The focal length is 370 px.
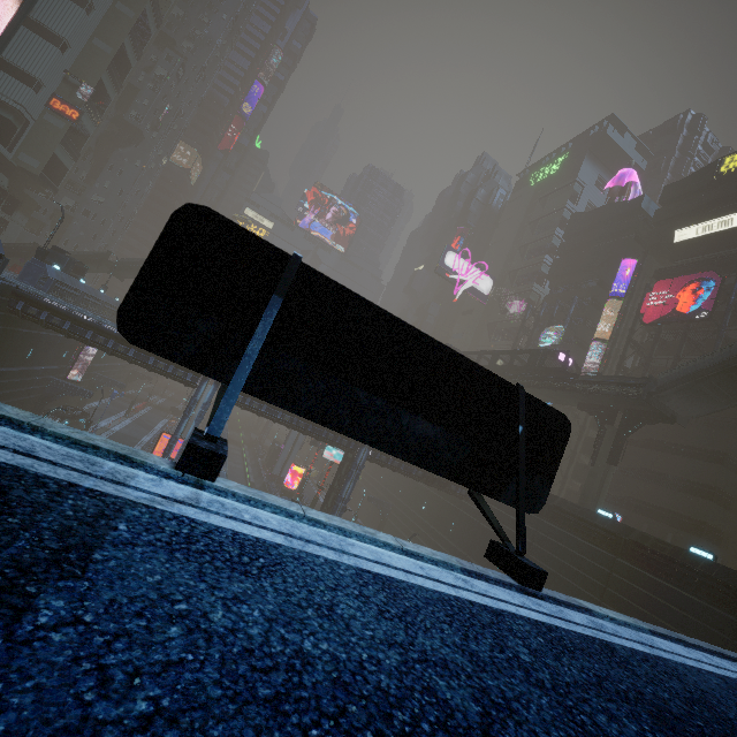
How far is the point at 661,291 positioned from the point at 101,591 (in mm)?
49472

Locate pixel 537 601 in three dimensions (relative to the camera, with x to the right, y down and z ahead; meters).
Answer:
(2.11, 2.91, 4.60)

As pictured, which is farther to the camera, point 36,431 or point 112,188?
point 112,188

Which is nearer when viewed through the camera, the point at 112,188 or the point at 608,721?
the point at 608,721

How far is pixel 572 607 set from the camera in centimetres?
516

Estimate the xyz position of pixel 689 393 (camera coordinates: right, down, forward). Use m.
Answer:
(22.53, 1.74, 25.89)

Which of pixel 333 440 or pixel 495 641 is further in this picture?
pixel 333 440

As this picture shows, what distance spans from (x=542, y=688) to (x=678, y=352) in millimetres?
42659

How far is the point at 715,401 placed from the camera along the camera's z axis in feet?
85.7

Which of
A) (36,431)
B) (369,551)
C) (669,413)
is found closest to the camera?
(36,431)

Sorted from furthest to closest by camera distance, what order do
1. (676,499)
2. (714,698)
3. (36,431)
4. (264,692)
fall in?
(676,499) → (714,698) → (36,431) → (264,692)

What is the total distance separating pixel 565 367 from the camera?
34188 millimetres

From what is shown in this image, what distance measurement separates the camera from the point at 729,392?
25.2m

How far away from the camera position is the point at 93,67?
1881 inches

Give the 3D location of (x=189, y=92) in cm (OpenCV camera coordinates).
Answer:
(-3332, -5131, 6856)

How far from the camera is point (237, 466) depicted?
56281 mm

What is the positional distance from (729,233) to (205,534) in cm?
5293

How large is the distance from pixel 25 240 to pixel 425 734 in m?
84.9

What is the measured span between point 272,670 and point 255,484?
53.7 metres

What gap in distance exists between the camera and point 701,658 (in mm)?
5520

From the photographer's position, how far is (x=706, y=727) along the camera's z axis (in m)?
3.09

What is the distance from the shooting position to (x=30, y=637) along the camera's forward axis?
1.28m

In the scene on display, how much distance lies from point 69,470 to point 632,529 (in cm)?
3079
